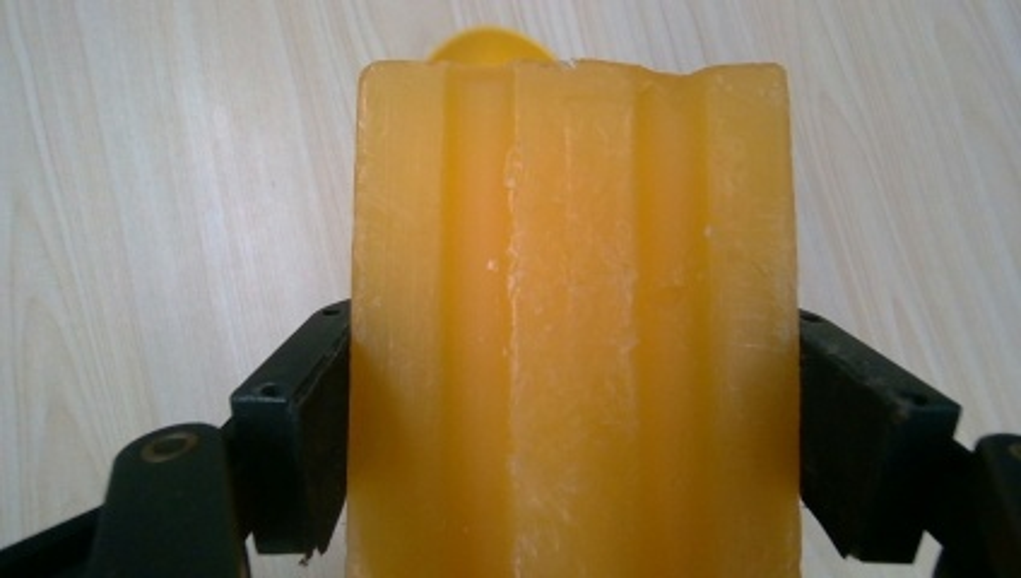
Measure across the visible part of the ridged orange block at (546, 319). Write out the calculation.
Real span ≈ 6.6 cm
Opposite edges: (352, 319), (798, 319)
Span in pixels = 798 - 352 = 446 px
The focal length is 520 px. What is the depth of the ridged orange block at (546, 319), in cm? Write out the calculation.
Depth = focal length * real span / span in pixels = 520 * 6.6 / 446 = 7.7 cm
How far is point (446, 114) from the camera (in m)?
0.08
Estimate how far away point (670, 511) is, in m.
0.08
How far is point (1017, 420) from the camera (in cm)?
23.1
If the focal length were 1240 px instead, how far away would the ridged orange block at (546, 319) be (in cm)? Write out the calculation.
Depth = focal length * real span / span in pixels = 1240 * 6.6 / 446 = 18.3 cm
